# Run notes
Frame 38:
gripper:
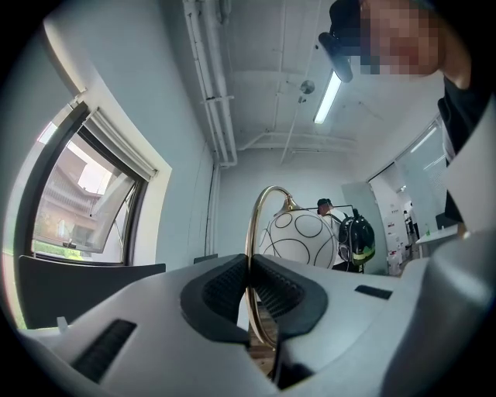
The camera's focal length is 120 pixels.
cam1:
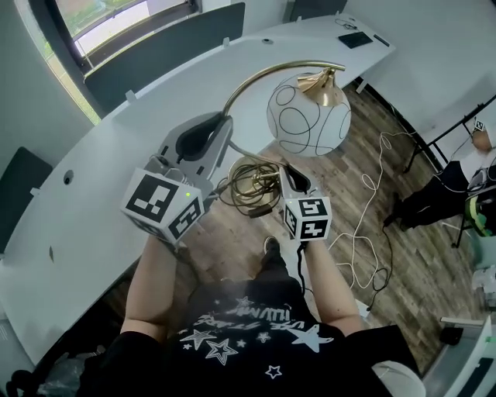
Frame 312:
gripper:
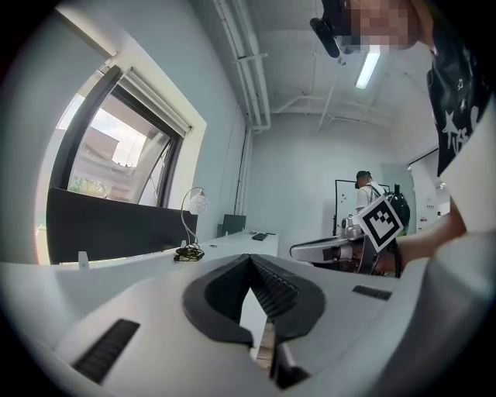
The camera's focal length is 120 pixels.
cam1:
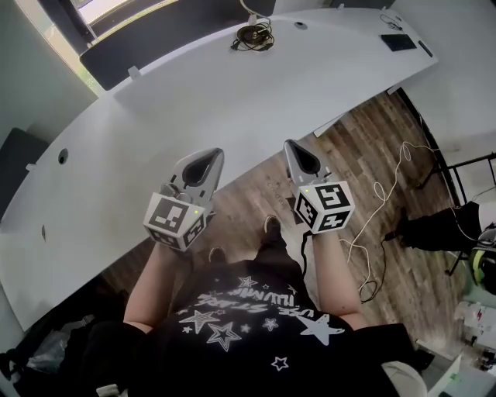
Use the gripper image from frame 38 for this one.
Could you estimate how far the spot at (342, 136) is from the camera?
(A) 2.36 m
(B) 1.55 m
A
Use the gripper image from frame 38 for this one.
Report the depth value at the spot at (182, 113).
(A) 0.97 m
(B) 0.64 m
A
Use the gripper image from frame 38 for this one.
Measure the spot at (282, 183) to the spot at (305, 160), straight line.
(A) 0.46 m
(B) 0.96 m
B
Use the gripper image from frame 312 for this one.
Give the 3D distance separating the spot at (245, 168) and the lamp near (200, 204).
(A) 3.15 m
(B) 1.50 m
B
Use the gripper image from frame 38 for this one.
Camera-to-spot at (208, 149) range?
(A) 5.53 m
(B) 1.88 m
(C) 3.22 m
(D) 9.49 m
B
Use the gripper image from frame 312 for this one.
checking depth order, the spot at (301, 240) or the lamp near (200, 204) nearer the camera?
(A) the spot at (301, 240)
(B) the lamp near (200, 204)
B
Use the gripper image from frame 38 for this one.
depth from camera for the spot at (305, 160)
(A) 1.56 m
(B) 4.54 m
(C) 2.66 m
C
